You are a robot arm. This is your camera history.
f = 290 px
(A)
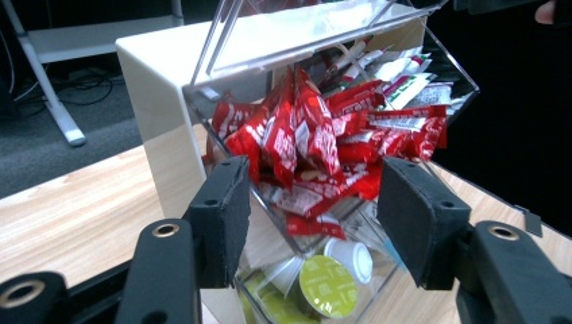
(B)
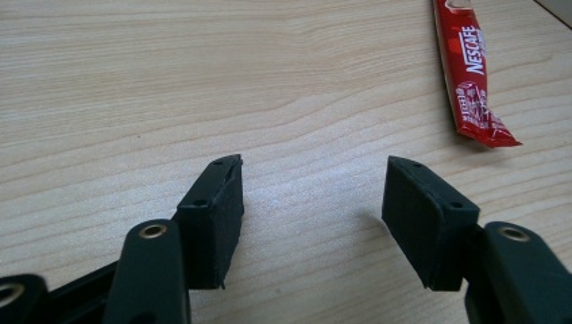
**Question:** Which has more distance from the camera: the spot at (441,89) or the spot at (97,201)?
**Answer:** The spot at (441,89)

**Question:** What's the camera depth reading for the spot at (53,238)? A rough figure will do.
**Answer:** 4 inches

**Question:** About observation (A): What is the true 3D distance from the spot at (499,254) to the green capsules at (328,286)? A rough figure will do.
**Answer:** 8 inches

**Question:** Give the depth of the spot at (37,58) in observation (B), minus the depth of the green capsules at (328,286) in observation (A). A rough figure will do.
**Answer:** -4 inches

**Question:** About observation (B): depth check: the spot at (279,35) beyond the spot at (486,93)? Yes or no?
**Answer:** Yes

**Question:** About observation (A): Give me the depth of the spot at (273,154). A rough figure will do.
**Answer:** 5 inches

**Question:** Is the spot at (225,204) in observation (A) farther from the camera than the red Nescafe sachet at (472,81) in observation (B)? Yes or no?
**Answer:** No

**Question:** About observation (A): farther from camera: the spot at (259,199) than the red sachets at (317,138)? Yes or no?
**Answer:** No

